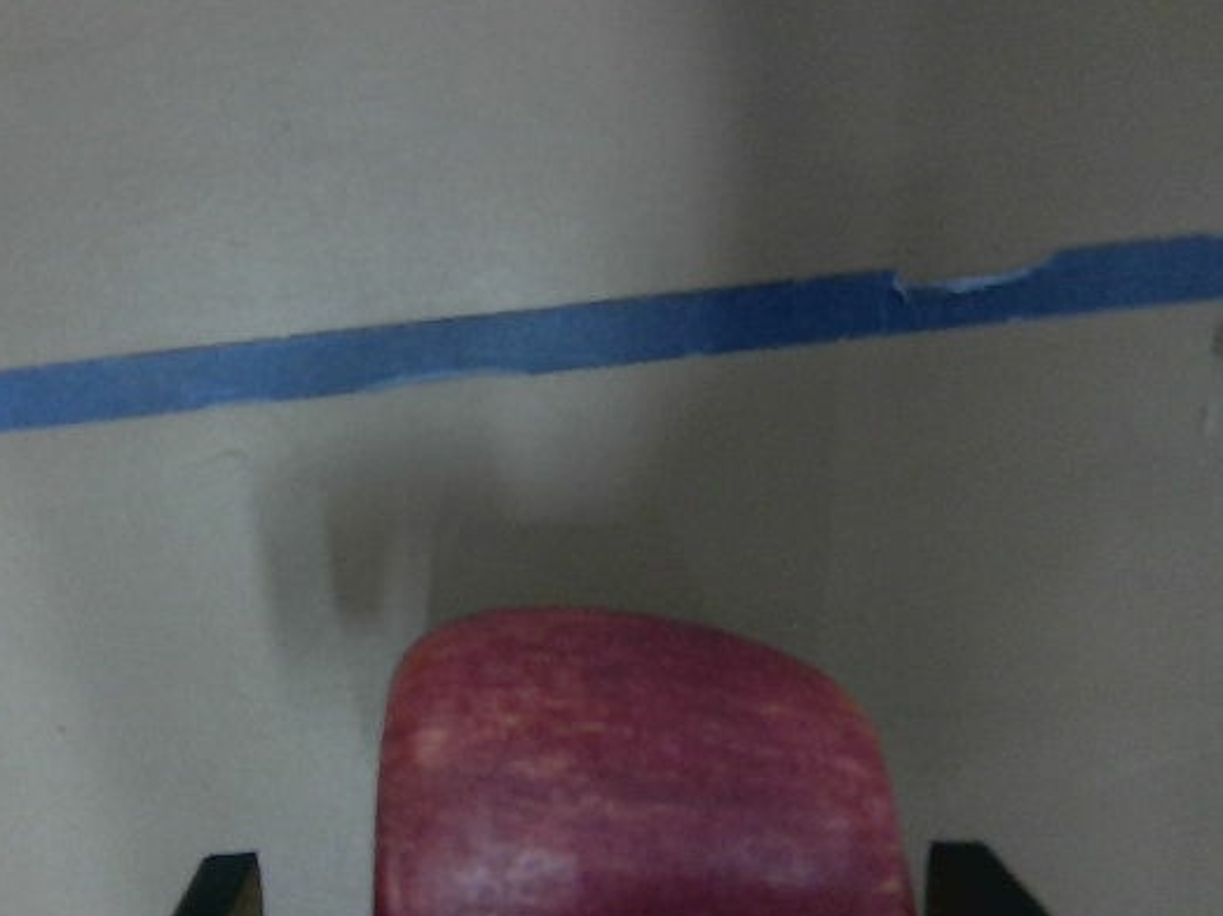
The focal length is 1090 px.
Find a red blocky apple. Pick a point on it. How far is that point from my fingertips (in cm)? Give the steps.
Where the fingertips would meet: pixel (587, 872), depth ≈ 16.0 cm
Red blocky apple: pixel (640, 842), depth ≈ 12.4 cm
Ahead = object depth − fingertip depth = 12.4 − 16.0 = -3.6 cm
Right of the fingertips ≈ 0.3 cm
Down from the fingertips ≈ -1.6 cm
Straight-line distance = √(ahead² + right² + down²) = √((-3.6)² + 0.3² + (-1.6)²) = 4.0 cm
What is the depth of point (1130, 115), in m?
0.156
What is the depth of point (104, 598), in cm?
18.5
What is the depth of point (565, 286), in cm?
16.7
